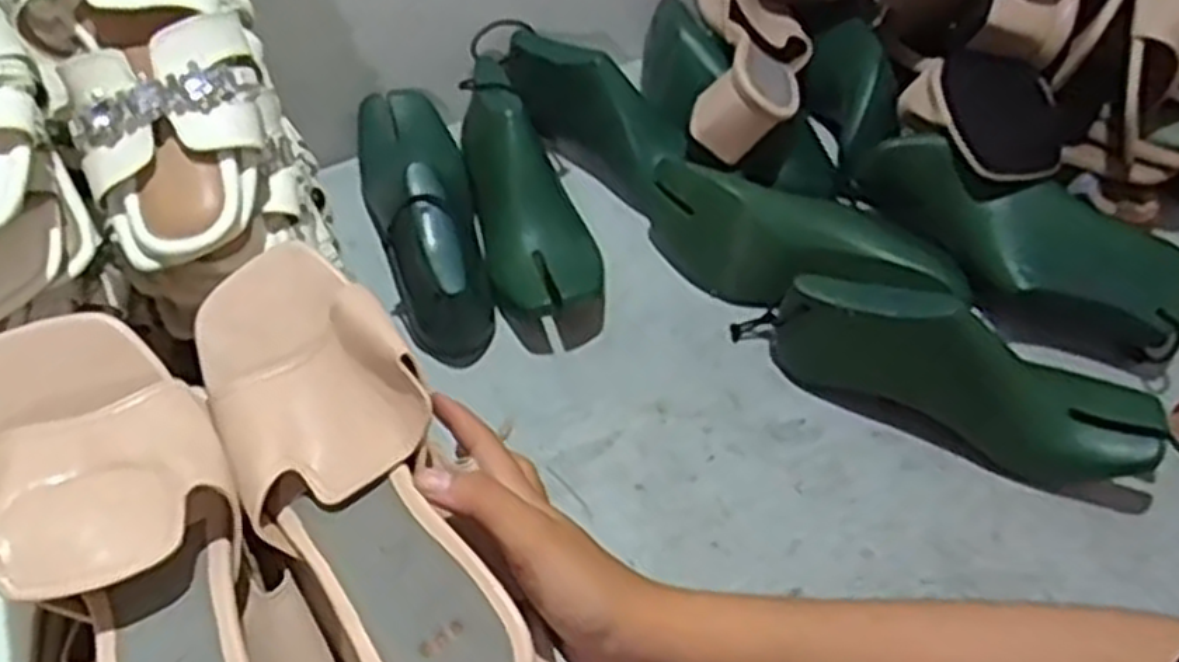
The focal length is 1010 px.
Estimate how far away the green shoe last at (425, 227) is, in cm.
75.3
